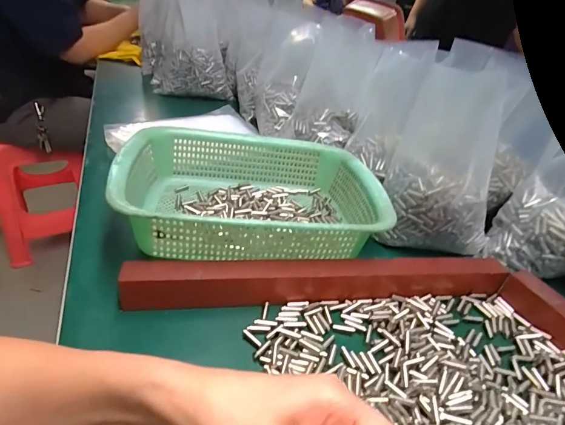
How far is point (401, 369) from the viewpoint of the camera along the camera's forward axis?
1.014 ft

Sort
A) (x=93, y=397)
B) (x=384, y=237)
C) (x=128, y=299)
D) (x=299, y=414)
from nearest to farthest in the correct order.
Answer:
(x=299, y=414), (x=93, y=397), (x=128, y=299), (x=384, y=237)

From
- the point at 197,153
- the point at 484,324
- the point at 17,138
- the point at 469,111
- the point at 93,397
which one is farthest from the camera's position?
the point at 17,138

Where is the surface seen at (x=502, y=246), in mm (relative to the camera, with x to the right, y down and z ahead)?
(275, 42, 454)

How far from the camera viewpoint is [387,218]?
0.377 meters

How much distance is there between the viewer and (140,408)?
189 mm

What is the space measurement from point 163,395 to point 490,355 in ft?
0.999

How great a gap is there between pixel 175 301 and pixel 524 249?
40.3cm

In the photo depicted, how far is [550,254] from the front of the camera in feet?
1.367

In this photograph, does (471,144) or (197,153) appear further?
(197,153)

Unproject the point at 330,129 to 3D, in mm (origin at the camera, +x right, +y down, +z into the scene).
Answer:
(76, -131, 574)

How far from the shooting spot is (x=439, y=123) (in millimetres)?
439

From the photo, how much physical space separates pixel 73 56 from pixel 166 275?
39.20 inches

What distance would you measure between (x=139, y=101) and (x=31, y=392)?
29.46 inches

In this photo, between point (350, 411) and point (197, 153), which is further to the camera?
point (197, 153)

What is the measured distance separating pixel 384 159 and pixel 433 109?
9.8 centimetres

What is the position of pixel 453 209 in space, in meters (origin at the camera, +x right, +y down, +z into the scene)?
(0.190, -0.004, 0.405)

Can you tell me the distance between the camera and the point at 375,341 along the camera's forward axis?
336 millimetres

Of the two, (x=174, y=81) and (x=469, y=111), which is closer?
(x=469, y=111)

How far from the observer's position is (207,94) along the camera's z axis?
84.4cm

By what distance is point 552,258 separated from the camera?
0.419m

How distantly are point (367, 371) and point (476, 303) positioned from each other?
0.553 feet

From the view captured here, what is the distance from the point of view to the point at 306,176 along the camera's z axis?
1.793ft
